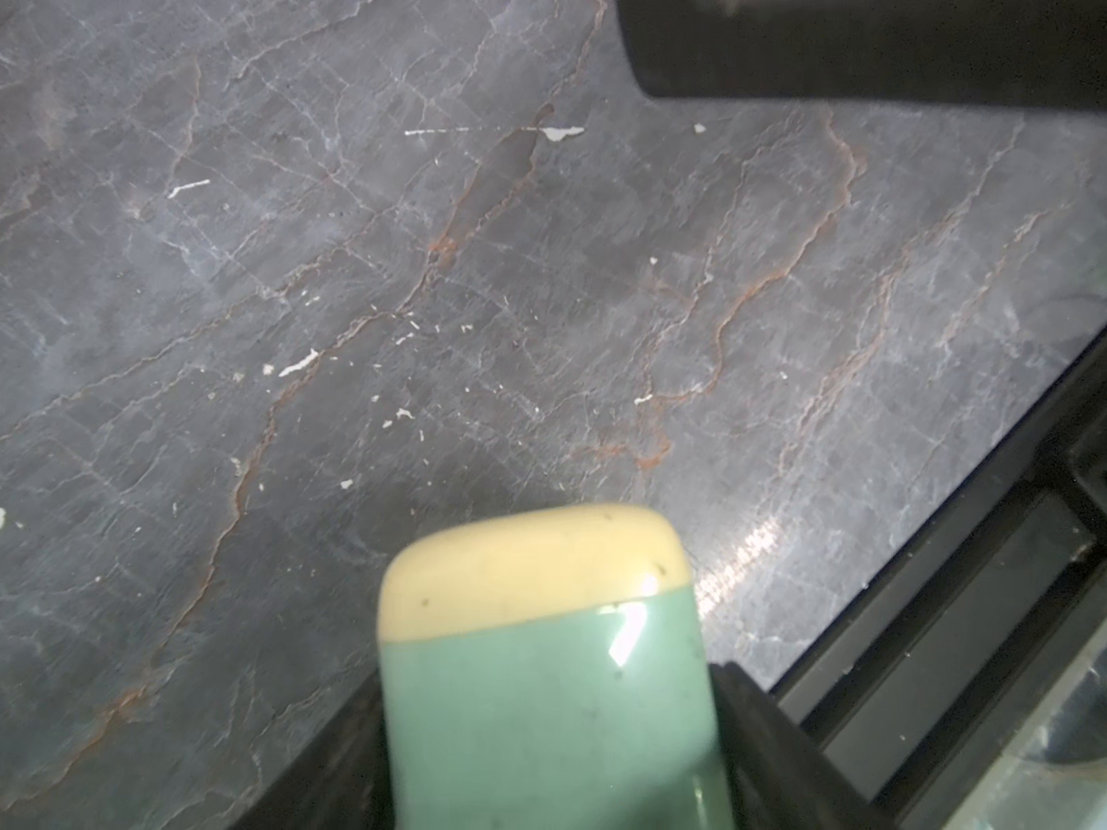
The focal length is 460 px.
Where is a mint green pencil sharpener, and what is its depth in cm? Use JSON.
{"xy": [553, 716], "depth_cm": 6.8}
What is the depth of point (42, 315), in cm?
15.2
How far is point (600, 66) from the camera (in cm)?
18.6
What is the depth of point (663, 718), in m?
0.07
